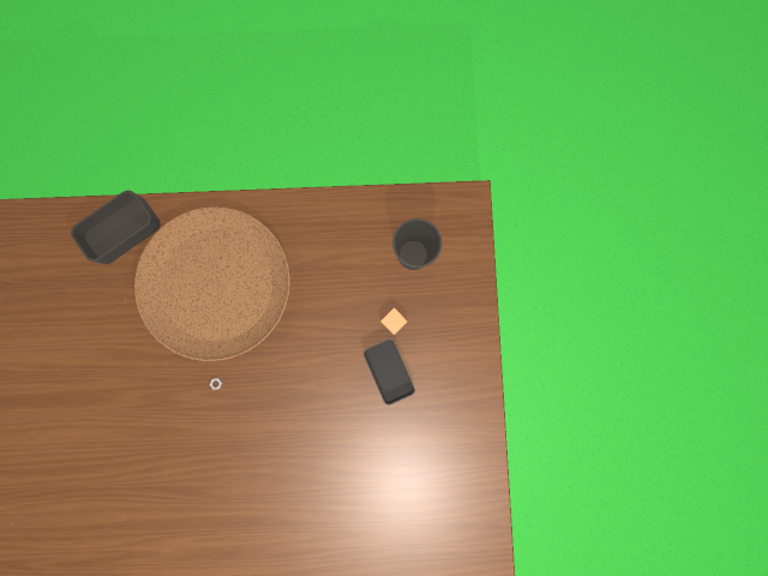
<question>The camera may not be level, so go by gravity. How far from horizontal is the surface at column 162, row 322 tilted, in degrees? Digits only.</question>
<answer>30</answer>
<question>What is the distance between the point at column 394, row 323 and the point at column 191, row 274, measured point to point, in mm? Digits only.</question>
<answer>323</answer>
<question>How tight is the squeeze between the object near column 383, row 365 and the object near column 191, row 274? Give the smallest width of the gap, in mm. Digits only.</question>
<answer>135</answer>
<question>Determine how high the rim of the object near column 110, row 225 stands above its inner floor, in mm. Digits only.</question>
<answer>32</answer>
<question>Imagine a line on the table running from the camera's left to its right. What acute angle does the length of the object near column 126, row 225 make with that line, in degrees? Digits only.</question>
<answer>37</answer>
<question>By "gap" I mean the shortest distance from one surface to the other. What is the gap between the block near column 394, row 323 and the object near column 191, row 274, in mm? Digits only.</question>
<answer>143</answer>
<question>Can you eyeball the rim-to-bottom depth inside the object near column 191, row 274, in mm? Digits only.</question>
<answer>19</answer>
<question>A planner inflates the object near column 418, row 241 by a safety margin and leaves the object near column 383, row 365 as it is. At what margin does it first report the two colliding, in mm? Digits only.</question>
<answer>109</answer>
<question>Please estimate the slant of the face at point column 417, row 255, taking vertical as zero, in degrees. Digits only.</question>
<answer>90</answer>
